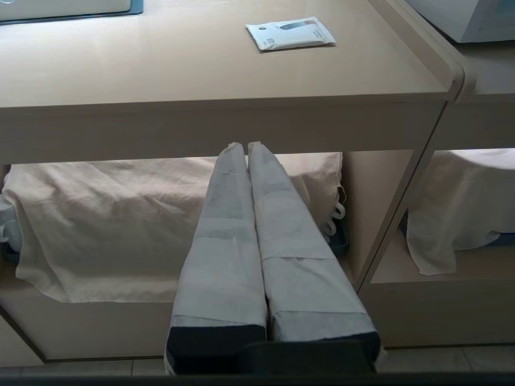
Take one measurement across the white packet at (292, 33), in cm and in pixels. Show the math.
Physical size ≈ 12.3 cm
Opposite edges: (253, 38), (327, 29)
Size in pixels = √((327 − 253)² + (38 − 29)²) = 75 px
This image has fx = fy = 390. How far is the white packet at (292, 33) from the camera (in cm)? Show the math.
Depth = focal length × physical size / size in pixels = 390 × 12.3 / 75 = 64.0 cm
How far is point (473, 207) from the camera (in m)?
0.82
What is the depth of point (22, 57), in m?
0.60
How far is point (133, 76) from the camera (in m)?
0.55
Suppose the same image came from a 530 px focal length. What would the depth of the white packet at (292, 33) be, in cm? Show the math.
Depth = focal length × physical size / size in pixels = 530 × 12.3 / 75 = 86.9 cm
